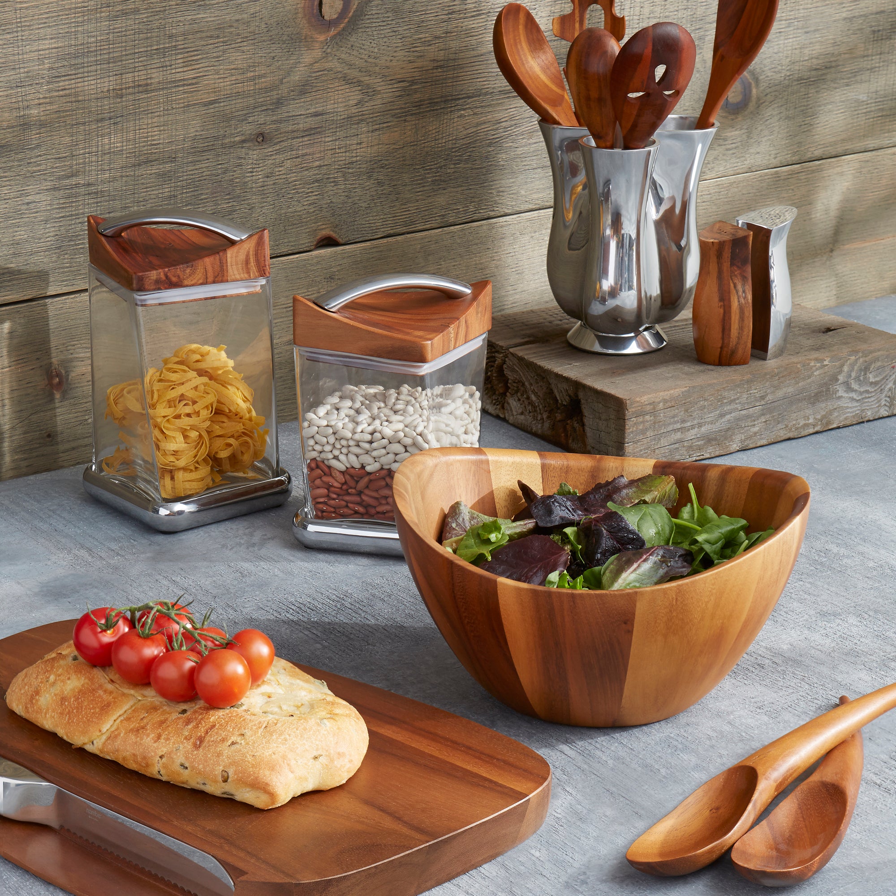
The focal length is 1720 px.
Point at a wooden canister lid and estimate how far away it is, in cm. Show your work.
Location: (396, 323)
Edges: (292, 329), (491, 316)
Size in the image = sqrt((491 - 292)^2 + (329 - 316)^2) = 199 px
Real size: about 14.3 cm
Depth = focal length * real size / size in the image = 1720 * 14.3 / 199 = 123.6 cm
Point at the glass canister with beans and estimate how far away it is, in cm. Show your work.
Location: (381, 395)
Edges: (322, 545), (427, 277)
Size in the image = sqrt((427 - 322)^2 + (545 - 277)^2) = 288 px
Real size: about 21.0 cm
Depth = focal length * real size / size in the image = 1720 * 21.0 / 288 = 125.4 cm
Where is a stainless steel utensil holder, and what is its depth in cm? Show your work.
Location: (623, 234)
Edges: (611, 352), (670, 115)
Size in the image = sqrt((670 - 611)^2 + (352 - 115)^2) = 244 px
Real size: about 20.5 cm
Depth = focal length * real size / size in the image = 1720 * 20.5 / 244 = 144.5 cm
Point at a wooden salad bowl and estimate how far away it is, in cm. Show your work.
Location: (594, 627)
Edges: (411, 570), (773, 605)
Size in the image = sqrt((773 - 411)^2 + (605 - 570)^2) = 364 px
Real size: about 21.2 cm
Depth = focal length * real size / size in the image = 1720 * 21.2 / 364 = 100.2 cm
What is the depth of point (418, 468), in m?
1.08
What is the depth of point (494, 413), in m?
1.53
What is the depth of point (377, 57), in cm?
148.8
